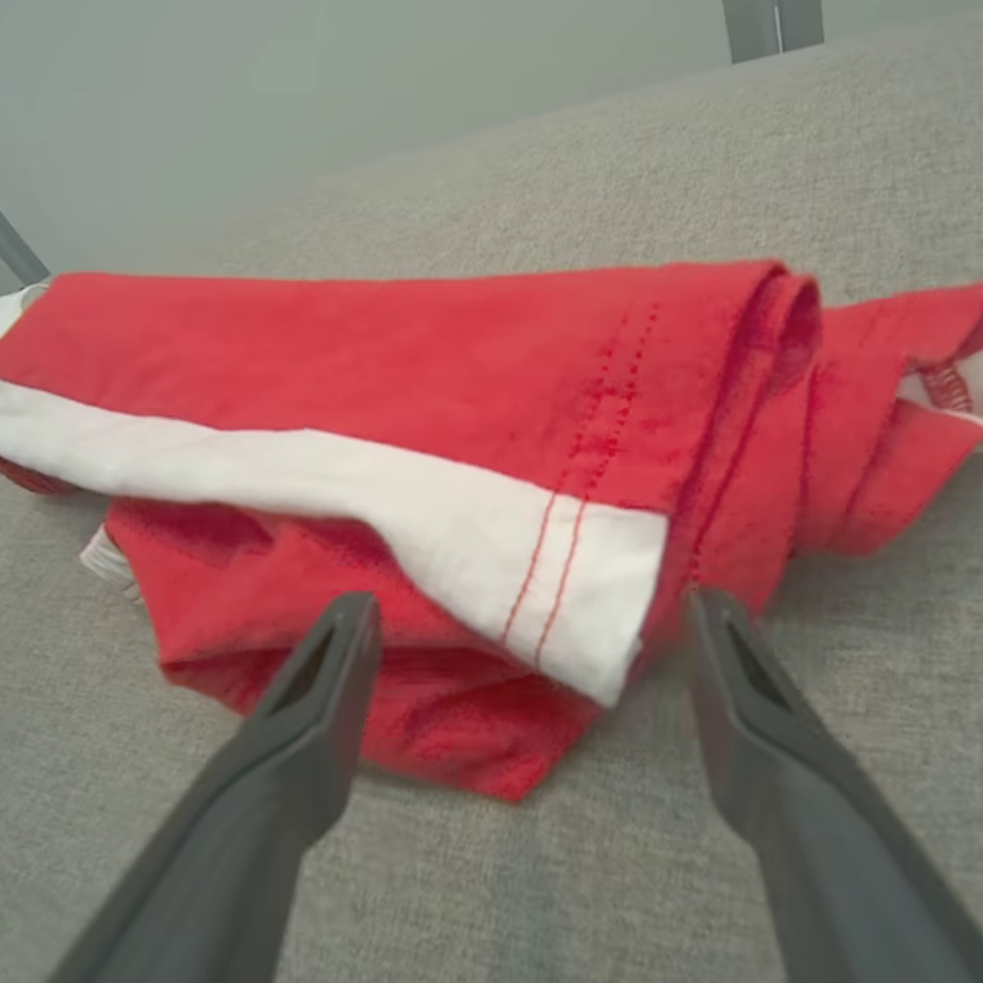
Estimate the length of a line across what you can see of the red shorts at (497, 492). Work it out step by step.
Real size ≈ 10.0 cm
Endpoints: (493, 276), (504, 799)
Size in pixels = sqrt((504 - 493)^2 + (799 - 276)^2) = 523 px
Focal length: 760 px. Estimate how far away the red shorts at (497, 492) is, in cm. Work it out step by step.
Distance = focal length * real size / size in pixels = 760 * 10.0 / 523 = 14.5 cm
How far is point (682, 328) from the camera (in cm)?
11.9
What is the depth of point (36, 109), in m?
0.88
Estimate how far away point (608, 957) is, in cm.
12.0
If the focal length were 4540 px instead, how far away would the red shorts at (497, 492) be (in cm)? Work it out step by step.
Distance = focal length * real size / size in pixels = 4540 * 10.0 / 523 = 86.8 cm
